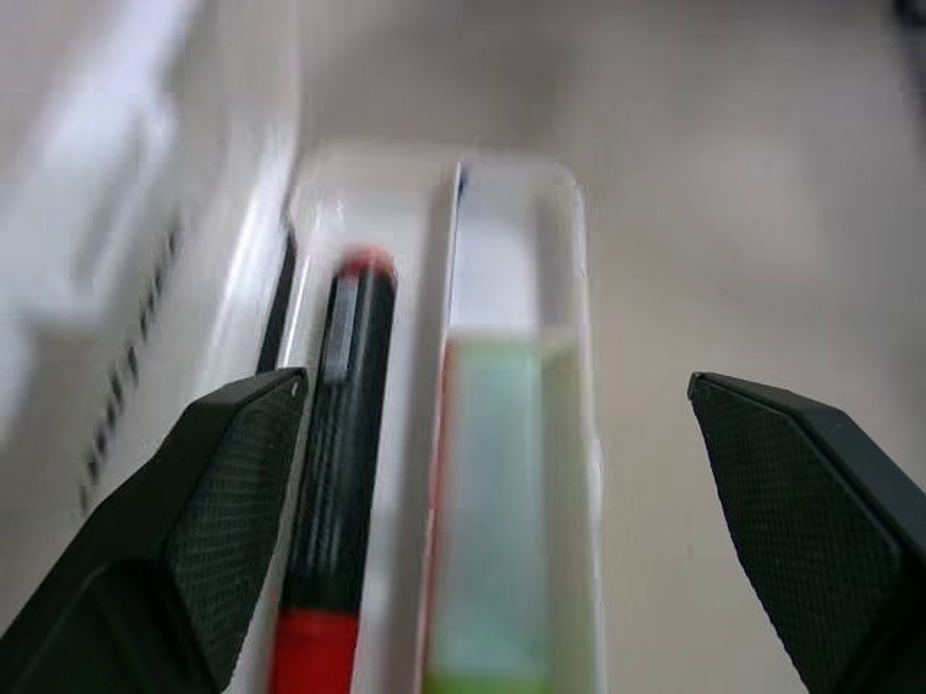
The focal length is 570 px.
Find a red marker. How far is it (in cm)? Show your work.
Position in the image: (320, 606)
Edges: (304, 469), (374, 477)
Size in the image = sqrt((374 - 304)^2 + (477 - 469)^2) = 70 px
True size ≈ 1.6 cm
Distance = focal length * true size / size in the image = 570 * 1.6 / 70 = 13.0 cm
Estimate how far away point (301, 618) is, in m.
0.12
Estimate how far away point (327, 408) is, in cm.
13.6
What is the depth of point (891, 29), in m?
0.21
